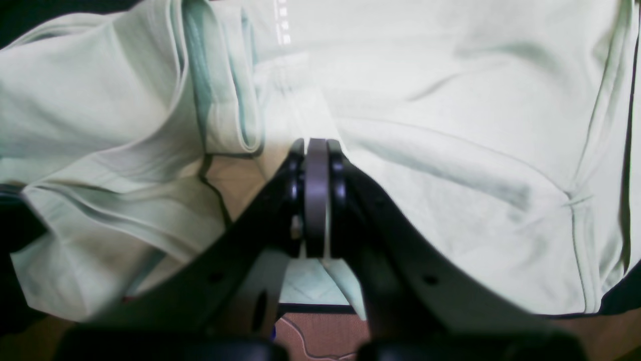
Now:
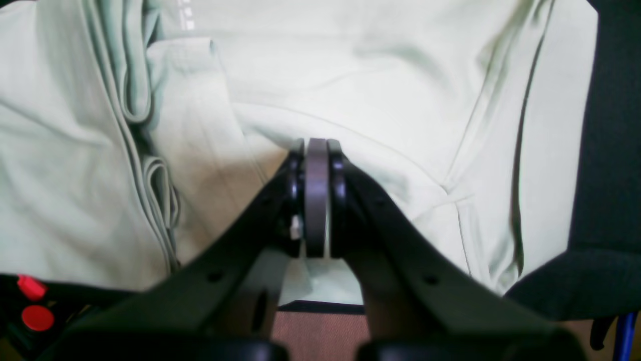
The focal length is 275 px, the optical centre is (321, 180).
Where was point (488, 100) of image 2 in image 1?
[608, 98]
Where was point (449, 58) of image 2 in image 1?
[566, 53]
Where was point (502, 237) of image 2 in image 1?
[610, 237]
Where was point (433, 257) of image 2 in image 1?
on the gripper
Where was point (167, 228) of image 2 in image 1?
hidden
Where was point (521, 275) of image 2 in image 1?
[625, 272]
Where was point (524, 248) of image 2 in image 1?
[631, 247]
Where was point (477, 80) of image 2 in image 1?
[596, 77]
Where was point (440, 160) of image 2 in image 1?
[563, 165]
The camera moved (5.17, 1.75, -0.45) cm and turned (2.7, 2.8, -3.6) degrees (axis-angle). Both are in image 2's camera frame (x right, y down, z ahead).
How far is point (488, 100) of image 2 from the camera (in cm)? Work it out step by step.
In image 1: (608, 98)
Lens distortion: small
With the camera's turn undone = (608, 98) rotated by (-2.7, -2.8, 3.6) degrees = (582, 132)
Disparity in x = 582 - 488 = 94 px
Pixels from centre = 582 - 321 = 261 px
Depth = (focal length · move right - pixels from centre · move ahead) / disparity = (275 · 5.17 - 261 · (-0.45)) / 94 = (1421.75 - (-117.45)) / 94 = 1539.2 / 94 = 16.4 cm
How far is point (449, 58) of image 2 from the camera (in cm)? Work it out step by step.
In image 1: (566, 53)
Lens distortion: small
With the camera's turn undone = (566, 53) rotated by (-2.7, -2.8, 3.6) degrees = (545, 87)
Disparity in x = 545 - 449 = 96 px
Pixels from centre = 545 - 321 = 224 px
Depth = (focal length · move right - pixels from centre · move ahead) / disparity = (275 · 5.17 - 224 · (-0.45)) / 96 = (1421.75 - (-100.8)) / 96 = 1522.55 / 96 = 15.9 cm
